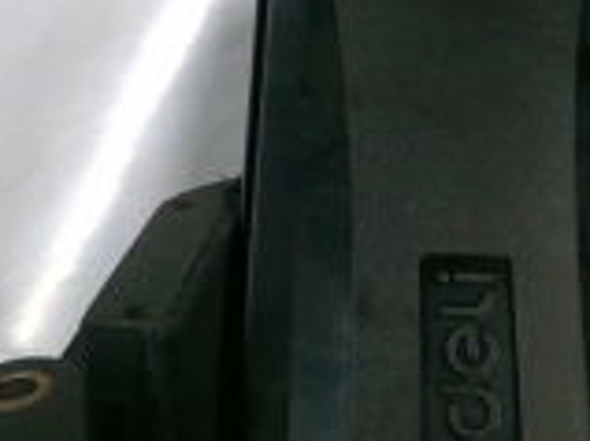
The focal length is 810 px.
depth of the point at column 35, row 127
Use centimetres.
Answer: 12.8cm
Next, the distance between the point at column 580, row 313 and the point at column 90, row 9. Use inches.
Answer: 3.7in
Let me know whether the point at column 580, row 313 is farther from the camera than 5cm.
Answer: yep
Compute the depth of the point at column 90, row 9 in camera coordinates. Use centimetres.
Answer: 13.4cm
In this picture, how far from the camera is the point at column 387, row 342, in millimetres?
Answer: 77mm
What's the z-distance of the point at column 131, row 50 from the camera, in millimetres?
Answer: 131mm
